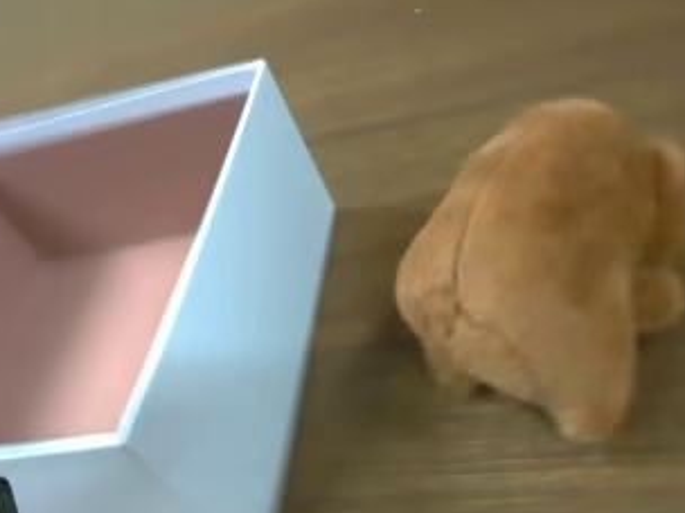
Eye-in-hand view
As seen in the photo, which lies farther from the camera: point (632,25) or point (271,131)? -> point (632,25)
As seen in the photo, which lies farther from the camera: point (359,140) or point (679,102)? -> point (359,140)
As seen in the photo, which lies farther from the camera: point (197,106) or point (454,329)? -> point (197,106)
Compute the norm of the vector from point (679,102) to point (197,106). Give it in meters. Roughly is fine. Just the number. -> 0.23
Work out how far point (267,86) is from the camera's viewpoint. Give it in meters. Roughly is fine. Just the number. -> 0.33
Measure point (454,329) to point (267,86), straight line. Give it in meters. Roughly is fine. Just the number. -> 0.15
